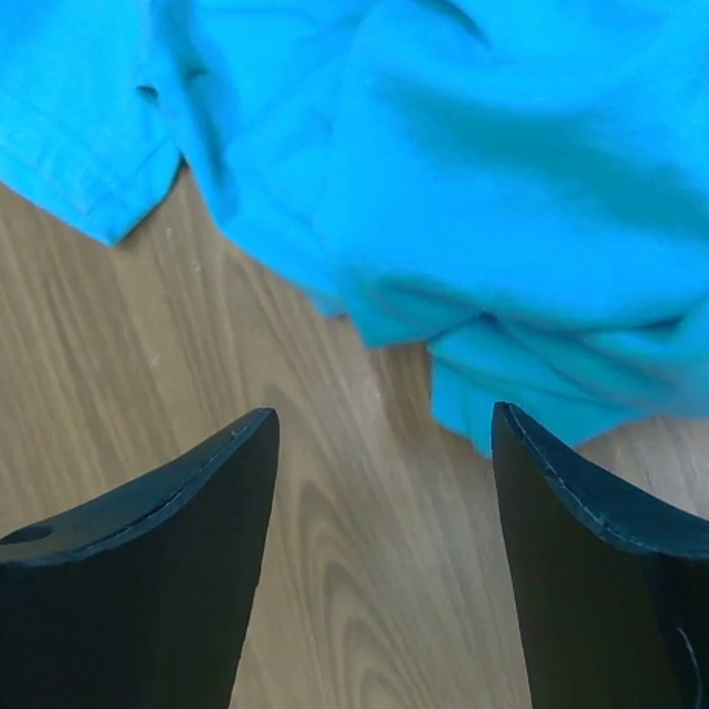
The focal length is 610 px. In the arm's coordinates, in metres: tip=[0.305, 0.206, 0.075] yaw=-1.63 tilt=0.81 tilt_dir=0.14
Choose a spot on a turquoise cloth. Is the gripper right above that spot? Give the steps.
Turquoise cloth: at (606, 183)
Going straight down, the gripper lands at: (419, 391)
Gap right in the picture ≈ 0.050 m
Gap up in the picture ≈ 0.052 m
Picture right, in the arm's axes = (cos(yaw), sin(yaw)) = (cos(-1.63), sin(-1.63)) = (-0.059, -0.998)
Picture up, in the arm's axes = (-sin(yaw), cos(yaw)) = (0.998, -0.059)
Move = gap right × picture right + gap up × picture up = 0.050 × (-0.059, -0.998) + 0.052 × (0.998, -0.059) = (0.049, -0.053) m
New position = tip + move = (0.305, 0.206) + (0.049, -0.053) = (0.354, 0.153) m
Distance to move = √(0.049² + (-0.053)²) = 0.072 m
Lined up (within 0.02 m)? 0.072 ≥ 0.02, so no
